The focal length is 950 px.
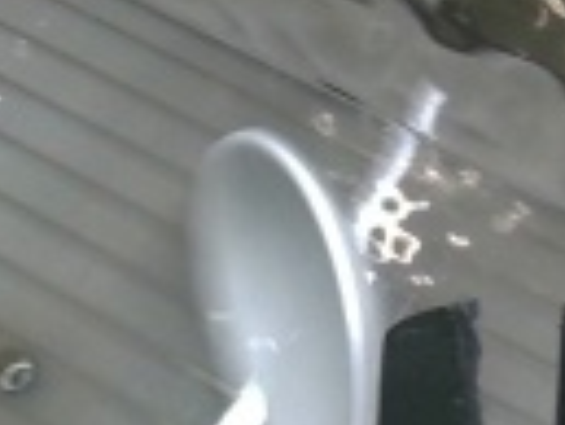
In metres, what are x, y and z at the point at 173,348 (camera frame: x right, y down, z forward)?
(-0.018, 0.024, 0.167)

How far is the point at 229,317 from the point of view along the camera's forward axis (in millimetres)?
165

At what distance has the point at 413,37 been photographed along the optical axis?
0.163 metres

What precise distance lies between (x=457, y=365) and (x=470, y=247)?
0.262ft

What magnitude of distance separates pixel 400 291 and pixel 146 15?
0.259ft

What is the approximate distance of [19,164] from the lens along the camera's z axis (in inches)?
7.43

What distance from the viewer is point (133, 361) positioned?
167 mm

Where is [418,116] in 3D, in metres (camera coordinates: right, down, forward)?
(0.026, -0.018, 0.180)

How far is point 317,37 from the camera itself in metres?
0.182

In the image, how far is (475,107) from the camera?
168 mm

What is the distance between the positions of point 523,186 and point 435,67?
28mm

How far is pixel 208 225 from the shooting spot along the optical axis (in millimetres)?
172

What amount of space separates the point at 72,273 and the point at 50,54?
0.049 meters

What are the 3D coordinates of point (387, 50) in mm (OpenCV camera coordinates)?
(19, -28, 171)

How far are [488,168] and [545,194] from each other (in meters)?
0.012

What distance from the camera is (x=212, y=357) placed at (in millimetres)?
165

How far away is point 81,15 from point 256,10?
0.128 feet

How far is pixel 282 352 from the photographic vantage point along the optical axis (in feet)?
0.525
